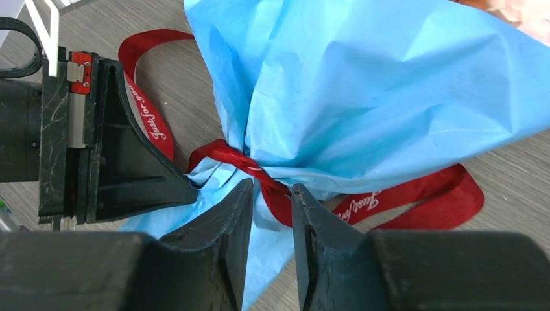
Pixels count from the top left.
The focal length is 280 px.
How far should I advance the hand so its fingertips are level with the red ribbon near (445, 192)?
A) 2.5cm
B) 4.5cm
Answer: A
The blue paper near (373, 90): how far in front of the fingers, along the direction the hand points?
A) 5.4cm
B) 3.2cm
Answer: B
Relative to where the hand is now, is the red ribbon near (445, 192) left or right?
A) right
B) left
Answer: A
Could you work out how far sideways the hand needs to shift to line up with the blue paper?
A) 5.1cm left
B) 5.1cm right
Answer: B
